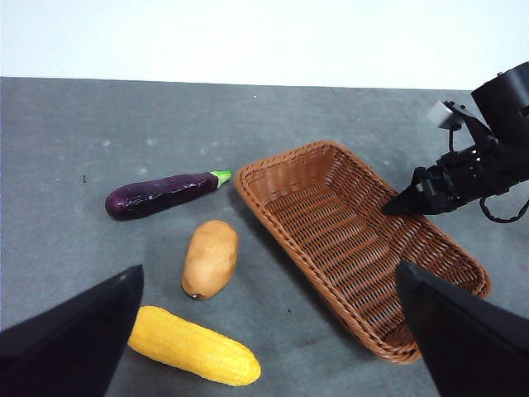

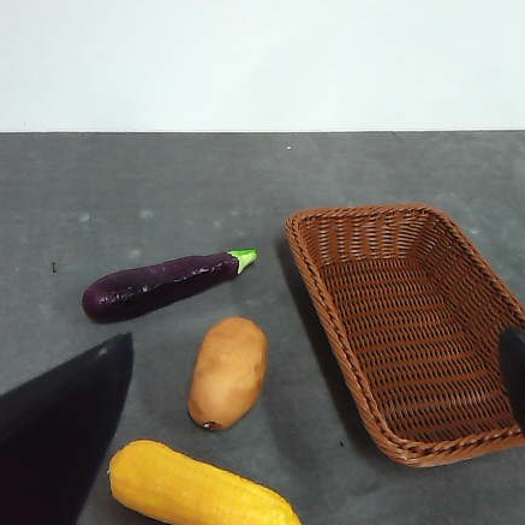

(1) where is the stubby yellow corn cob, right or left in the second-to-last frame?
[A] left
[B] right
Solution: [A] left
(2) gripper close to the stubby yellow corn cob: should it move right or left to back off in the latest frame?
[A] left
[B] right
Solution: [B] right
